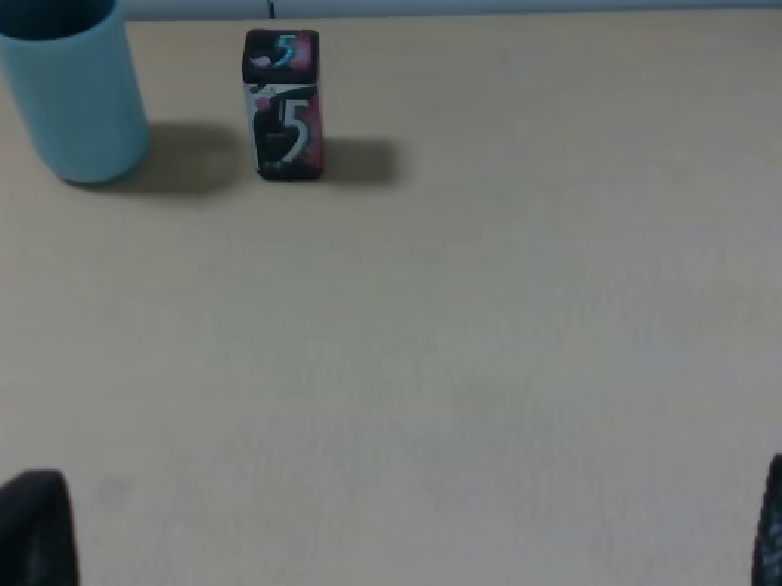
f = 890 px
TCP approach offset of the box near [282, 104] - 41 cm.
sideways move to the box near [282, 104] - 6 cm left.
